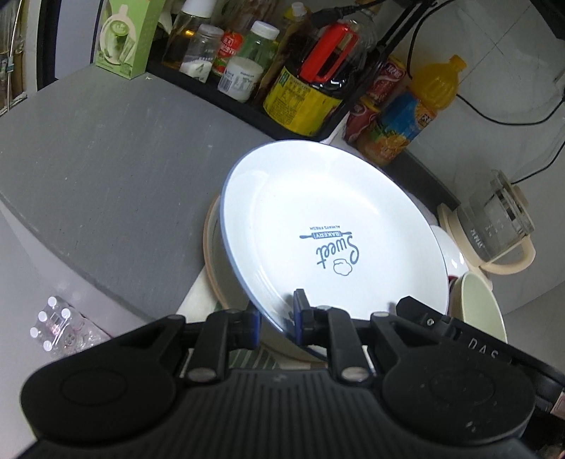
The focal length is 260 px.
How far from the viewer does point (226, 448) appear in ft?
0.12

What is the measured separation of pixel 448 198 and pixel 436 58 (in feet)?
1.15

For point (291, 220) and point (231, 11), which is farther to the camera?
point (231, 11)

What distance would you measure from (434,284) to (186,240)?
0.754 feet

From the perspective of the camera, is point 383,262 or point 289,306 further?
point 383,262

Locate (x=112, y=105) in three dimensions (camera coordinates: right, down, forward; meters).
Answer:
(-0.226, -0.176, 0.274)

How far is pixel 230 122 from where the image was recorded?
36.0 cm

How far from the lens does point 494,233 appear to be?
15.68 inches

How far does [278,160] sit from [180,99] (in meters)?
0.24

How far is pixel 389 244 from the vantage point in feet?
0.77

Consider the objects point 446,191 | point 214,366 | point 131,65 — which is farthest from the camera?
point 446,191

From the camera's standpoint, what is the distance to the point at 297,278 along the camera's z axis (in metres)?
0.18

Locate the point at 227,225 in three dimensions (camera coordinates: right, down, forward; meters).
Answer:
(-0.032, -0.006, 0.160)

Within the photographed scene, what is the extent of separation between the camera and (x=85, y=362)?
2.09 inches

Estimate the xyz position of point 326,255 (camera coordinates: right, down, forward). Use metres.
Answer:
(0.037, 0.017, 0.205)

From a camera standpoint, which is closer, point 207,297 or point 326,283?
point 326,283

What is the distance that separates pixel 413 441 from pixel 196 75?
454mm

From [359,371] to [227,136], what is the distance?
340mm

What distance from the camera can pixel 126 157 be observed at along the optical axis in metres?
0.25

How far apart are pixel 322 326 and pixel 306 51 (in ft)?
1.15

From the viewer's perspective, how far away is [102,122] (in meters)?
0.25

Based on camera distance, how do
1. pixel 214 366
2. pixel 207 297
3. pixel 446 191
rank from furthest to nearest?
pixel 446 191 → pixel 207 297 → pixel 214 366

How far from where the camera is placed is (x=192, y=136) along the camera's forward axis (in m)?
0.31
